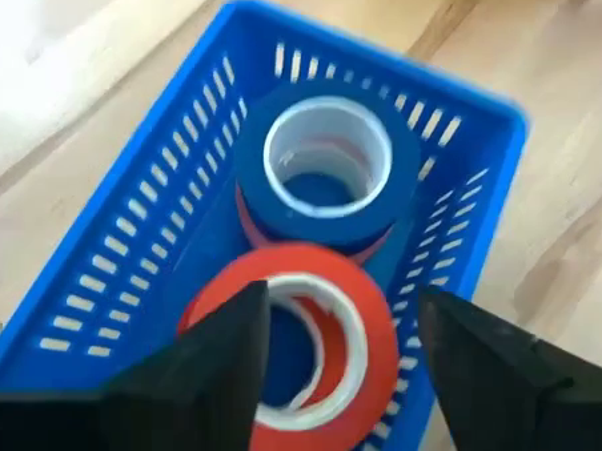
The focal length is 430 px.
Q: Robot, how far are your fingertips from the blue roll seen at column 329, row 143? [inches] No need to be exact. Answer in JSON.
A: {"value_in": 4}
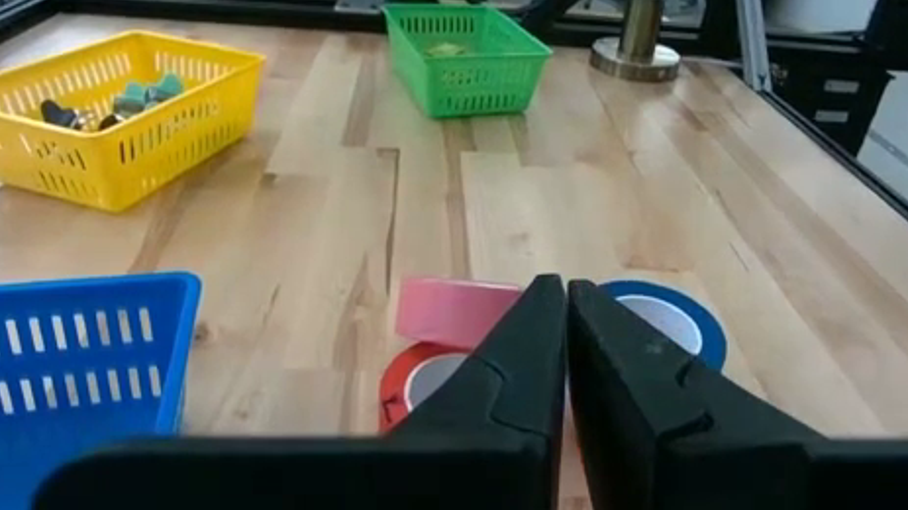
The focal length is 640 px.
Q: Robot, how far are your fingertips from the green basket seen at column 477, row 81? [inches] No need to be exact. Answer in JSON.
A: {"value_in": 17}
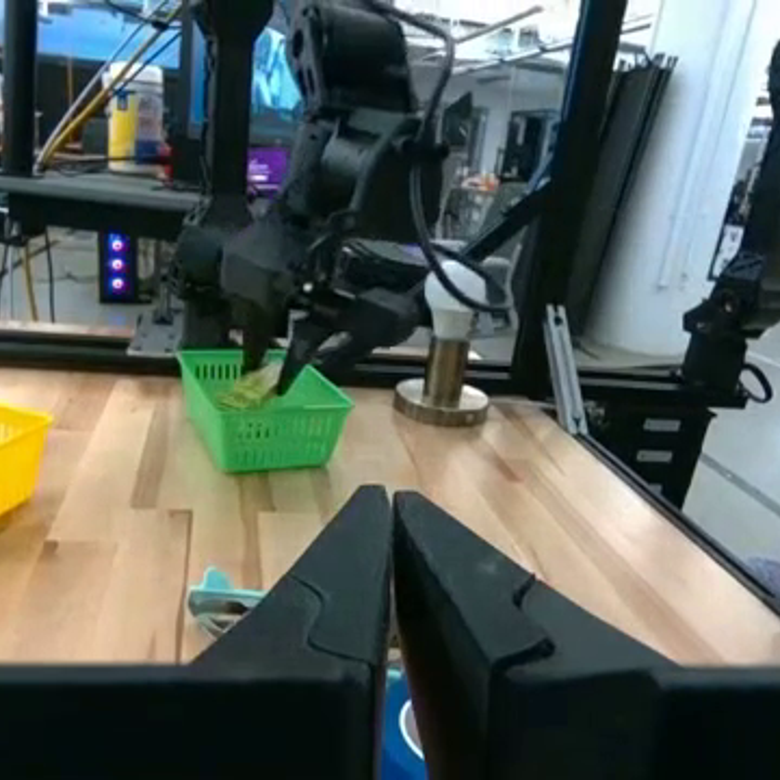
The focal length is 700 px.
Q: Robot, how far are your fingertips from the green basket seen at column 284, row 434? [inches] No need to be exact. Answer in JSON.
A: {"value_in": 18}
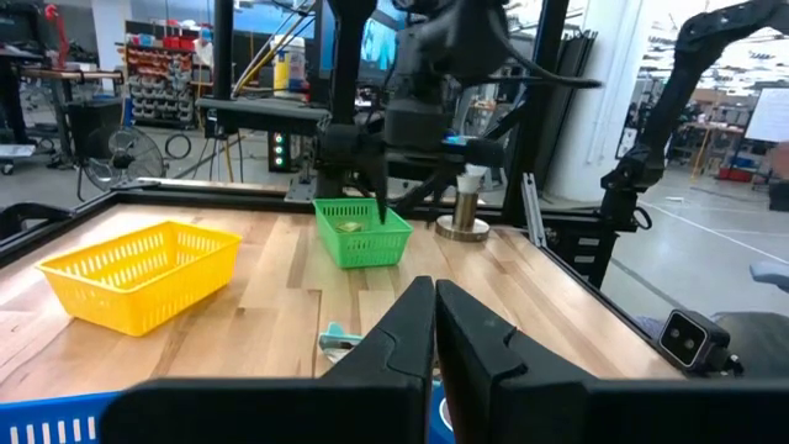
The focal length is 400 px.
Q: Robot, how far are your fingertips from the green basket seen at column 371, row 247? [inches] No need to be exact. Answer in JSON.
A: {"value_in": 18}
